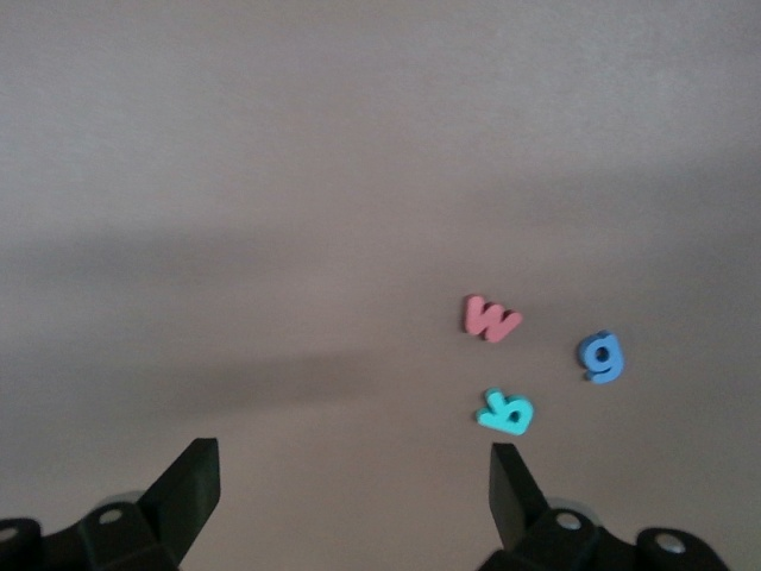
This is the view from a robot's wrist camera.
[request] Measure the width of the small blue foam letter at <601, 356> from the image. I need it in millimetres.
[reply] Close to 27 mm.
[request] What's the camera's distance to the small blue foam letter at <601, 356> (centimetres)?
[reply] The depth is 31.1 cm.
